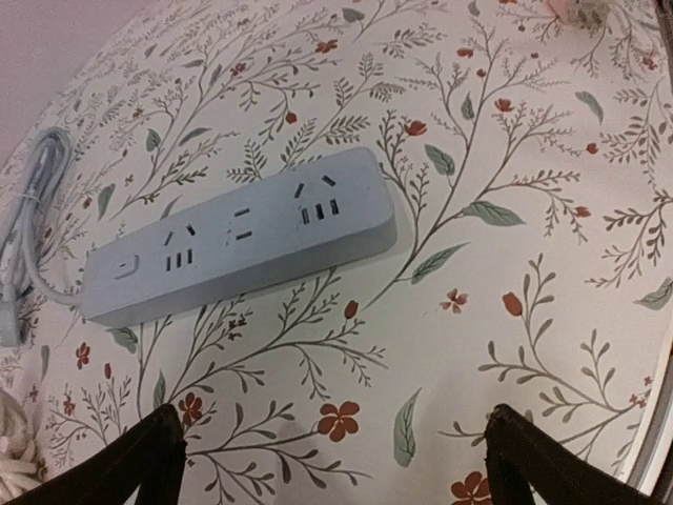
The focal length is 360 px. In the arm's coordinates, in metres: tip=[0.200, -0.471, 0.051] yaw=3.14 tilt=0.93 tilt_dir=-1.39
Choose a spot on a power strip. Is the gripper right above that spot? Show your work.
Power strip: at (321, 215)
Where the gripper would land: (361, 428)
Error right in the image ~ -0.010 m
Error up in the image ~ 0.083 m
Image right, in the arm's axes = (cos(yaw), sin(yaw)) = (cos(3.14), sin(3.14)) = (-1.000, 0.002)
Image up, in the arm's axes = (-sin(yaw), cos(yaw)) = (-0.002, -1.000)
Move = error right * image right + error up * image up = -0.010 * (-1.000, 0.002) + 0.083 * (-0.002, -1.000) = (0.010, -0.083) m
Goal = tip + move = (0.200, -0.471) + (0.010, -0.083) = (0.210, -0.554) m
Length of the move = sqrt(0.010**2 + (-0.083)**2) = 0.084 m
Lined up (within 0.02 m)? 0.084 >= 0.02, so no
